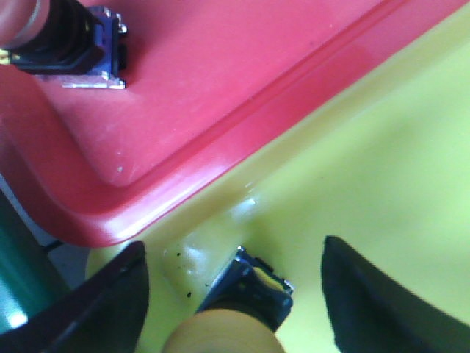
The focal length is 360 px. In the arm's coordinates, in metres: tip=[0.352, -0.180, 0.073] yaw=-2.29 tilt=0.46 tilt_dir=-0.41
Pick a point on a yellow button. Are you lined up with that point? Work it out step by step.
Yellow button: at (231, 327)
Where the gripper would land: (254, 244)
Error right in the image ≈ -0.001 m
Error up in the image ≈ -0.013 m
Image right, in the arm's axes = (cos(yaw), sin(yaw)) = (cos(-2.29), sin(-2.29)) = (-0.659, -0.752)
Image up, in the arm's axes = (-sin(yaw), cos(yaw)) = (0.752, -0.659)
Move = error right × image right + error up × image up = -0.001 × (-0.659, -0.752) + (-0.013) × (0.752, -0.659) = (-0.009, 0.009) m
New position = tip + move = (0.352, -0.180) + (-0.009, 0.009) = (0.343, -0.171) m
Distance to move = √((-0.009)² + 0.009²) = 0.013 m
Lined up (within 0.02 m)? 0.013 < 0.02, so yes
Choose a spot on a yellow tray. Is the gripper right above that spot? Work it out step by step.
Yellow tray: at (367, 162)
Where the gripper would land: (254, 244)
Error right in the image ≈ 0.052 m
Error up in the image ≈ 0.036 m
Image right, in the arm's axes = (cos(yaw), sin(yaw)) = (cos(-2.29), sin(-2.29)) = (-0.659, -0.752)
Image up, in the arm's axes = (-sin(yaw), cos(yaw)) = (0.752, -0.659)
Move = error right × image right + error up × image up = 0.052 × (-0.659, -0.752) + 0.036 × (0.752, -0.659) = (-0.007, -0.063) m
New position = tip + move = (0.352, -0.180) + (-0.007, -0.063) = (0.345, -0.243) m
Distance to move = √((-0.007)² + (-0.063)²) = 0.063 m
Lined up (within 0.02 m)? 0.063 ≥ 0.02, so no
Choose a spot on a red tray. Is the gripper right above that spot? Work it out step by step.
Red tray: at (220, 88)
Where the gripper would land: (254, 244)
Error right in the image ≈ -0.014 m
Error up in the image ≈ 0.074 m
Image right, in the arm's axes = (cos(yaw), sin(yaw)) = (cos(-2.29), sin(-2.29)) = (-0.659, -0.752)
Image up, in the arm's axes = (-sin(yaw), cos(yaw)) = (0.752, -0.659)
Move = error right × image right + error up × image up = -0.014 × (-0.659, -0.752) + 0.074 × (0.752, -0.659) = (0.065, -0.038) m
New position = tip + move = (0.352, -0.180) + (0.065, -0.038) = (0.417, -0.218) m
Distance to move = √(0.065² + (-0.038)²) = 0.075 m
Lined up (within 0.02 m)? 0.075 ≥ 0.02, so no
